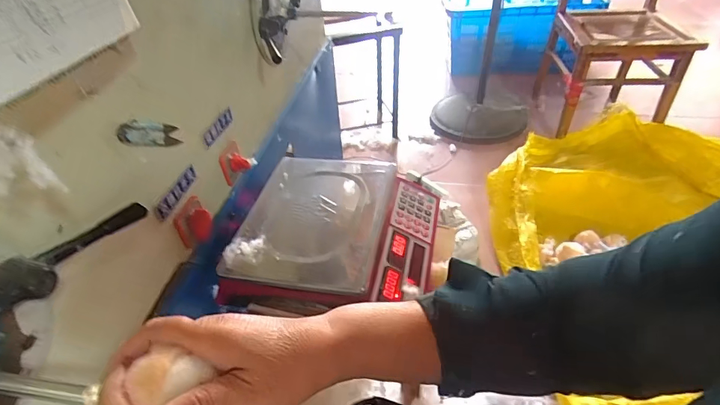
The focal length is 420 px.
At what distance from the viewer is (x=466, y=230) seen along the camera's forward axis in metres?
1.27

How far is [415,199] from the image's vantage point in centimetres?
76.6

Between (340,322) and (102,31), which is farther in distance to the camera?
(102,31)

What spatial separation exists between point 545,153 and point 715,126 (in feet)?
2.96

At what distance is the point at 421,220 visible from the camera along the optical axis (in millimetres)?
742

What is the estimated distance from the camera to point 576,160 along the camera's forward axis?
1676 mm

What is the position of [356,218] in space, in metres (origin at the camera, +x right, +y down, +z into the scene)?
(-0.005, 0.026, 0.682)

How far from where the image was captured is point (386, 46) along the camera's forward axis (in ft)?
5.17

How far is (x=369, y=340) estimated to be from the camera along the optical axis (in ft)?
0.92

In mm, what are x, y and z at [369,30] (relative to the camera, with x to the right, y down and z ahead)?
(33, -612, 1488)

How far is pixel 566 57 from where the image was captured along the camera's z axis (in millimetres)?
2244

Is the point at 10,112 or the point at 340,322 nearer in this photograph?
the point at 340,322

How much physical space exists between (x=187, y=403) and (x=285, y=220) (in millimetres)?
452

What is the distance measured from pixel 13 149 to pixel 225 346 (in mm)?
198

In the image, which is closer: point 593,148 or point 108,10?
point 108,10

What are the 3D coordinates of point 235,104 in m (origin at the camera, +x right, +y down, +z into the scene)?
(-0.228, -0.179, 0.768)

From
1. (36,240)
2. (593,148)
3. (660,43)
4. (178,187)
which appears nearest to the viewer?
(36,240)

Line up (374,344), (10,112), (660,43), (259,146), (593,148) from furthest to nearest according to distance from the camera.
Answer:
(593,148) → (660,43) → (259,146) → (10,112) → (374,344)

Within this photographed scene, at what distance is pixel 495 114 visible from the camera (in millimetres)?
1844

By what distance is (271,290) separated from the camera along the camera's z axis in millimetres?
606

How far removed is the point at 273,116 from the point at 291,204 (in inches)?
9.69

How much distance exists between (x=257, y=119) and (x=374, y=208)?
0.30 meters

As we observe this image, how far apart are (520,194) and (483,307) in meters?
1.11
